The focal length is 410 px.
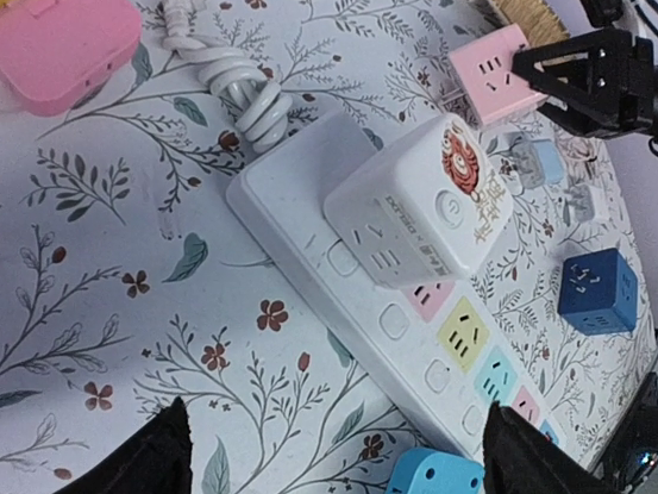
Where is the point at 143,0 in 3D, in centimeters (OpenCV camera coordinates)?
(-11.2, -14.5, 19.3)

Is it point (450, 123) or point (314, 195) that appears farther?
point (314, 195)

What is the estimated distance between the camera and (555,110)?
0.963ft

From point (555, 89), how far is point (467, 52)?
2.70 inches

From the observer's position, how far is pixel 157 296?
17.4 cm

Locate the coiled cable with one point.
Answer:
(239, 95)

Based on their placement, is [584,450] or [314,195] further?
[584,450]

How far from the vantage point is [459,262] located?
14.8 centimetres

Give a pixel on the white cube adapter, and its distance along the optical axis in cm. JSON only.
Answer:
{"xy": [424, 208], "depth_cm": 14.4}

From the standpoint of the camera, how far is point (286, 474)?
185mm

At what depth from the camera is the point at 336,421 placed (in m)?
0.204

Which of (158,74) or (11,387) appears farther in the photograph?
(158,74)

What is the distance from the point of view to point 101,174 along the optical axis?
0.558 feet

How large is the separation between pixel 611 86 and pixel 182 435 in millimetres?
290

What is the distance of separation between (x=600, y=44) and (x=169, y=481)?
1.032 ft

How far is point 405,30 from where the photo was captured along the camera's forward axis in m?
0.299

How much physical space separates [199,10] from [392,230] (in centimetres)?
18.0

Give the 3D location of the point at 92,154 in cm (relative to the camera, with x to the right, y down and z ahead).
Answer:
(-11.4, -4.3, 16.9)

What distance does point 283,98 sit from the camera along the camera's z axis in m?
0.191
